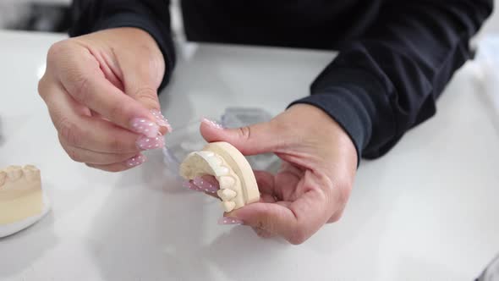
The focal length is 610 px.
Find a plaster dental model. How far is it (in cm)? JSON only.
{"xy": [224, 173], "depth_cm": 41.9}
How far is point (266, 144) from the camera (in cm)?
45.6
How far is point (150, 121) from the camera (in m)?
0.40
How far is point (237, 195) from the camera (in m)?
0.42
